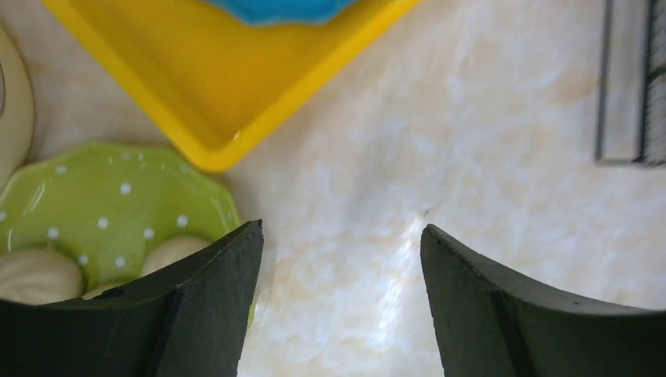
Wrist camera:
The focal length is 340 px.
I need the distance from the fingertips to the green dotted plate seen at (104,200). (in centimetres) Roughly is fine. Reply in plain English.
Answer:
The green dotted plate seen at (104,200) is 20cm away.
